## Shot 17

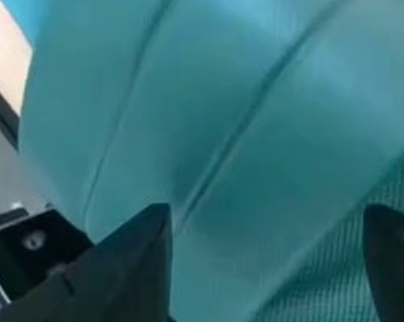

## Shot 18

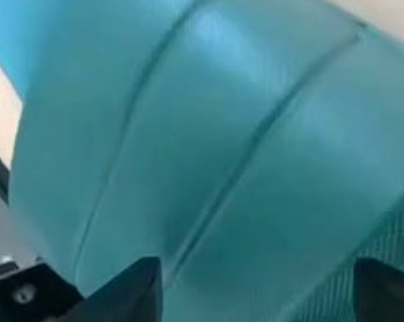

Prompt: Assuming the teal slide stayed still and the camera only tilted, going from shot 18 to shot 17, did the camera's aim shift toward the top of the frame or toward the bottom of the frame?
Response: toward the bottom of the frame

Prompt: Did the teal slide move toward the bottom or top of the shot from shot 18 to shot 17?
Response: top

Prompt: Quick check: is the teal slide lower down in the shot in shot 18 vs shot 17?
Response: yes

